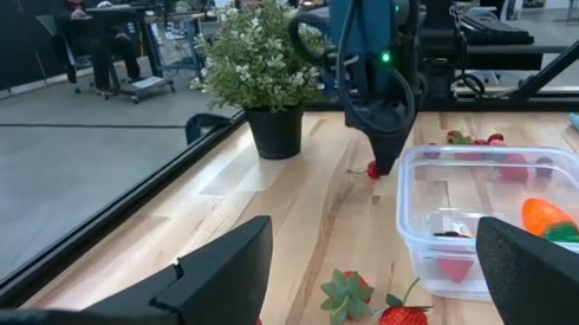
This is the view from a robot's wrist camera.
<question>How far in front of the tool tip does the small red fruit at (515, 174) sit along the tool axis, ignoring sideways offset?</question>
<answer>274 millimeters</answer>
<question>To get my fingers lined up with the strawberry at (346, 291), which way and how far do I move sideways?</question>
<answer>7 millimeters to the left</answer>
<question>What's the distance between the gripper's fingertips and the potted plant at (258, 77)?</question>
<answer>398 millimeters</answer>
